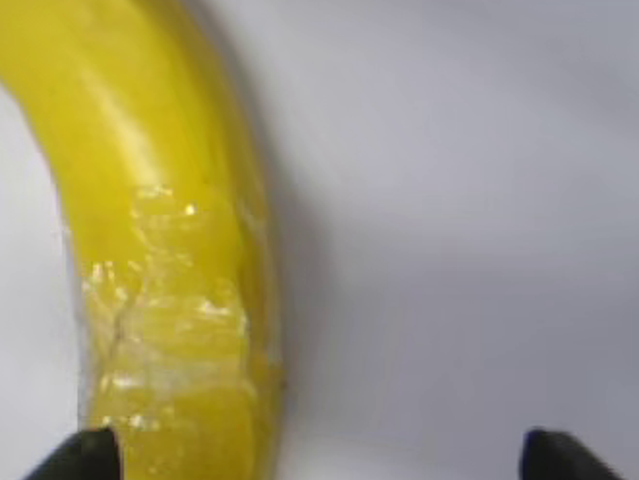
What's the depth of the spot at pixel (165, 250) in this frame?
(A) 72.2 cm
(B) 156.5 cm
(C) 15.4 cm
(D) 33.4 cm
(C)
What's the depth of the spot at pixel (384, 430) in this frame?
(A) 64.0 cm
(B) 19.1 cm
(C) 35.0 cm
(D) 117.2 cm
(B)
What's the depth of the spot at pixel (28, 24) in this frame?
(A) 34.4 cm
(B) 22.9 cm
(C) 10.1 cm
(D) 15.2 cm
(D)
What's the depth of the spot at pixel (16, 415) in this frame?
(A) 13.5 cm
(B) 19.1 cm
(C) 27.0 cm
(B)
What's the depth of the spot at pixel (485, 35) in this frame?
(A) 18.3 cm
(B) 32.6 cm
(A)
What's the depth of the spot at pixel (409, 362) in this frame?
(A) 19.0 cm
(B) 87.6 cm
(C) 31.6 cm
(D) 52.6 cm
(A)
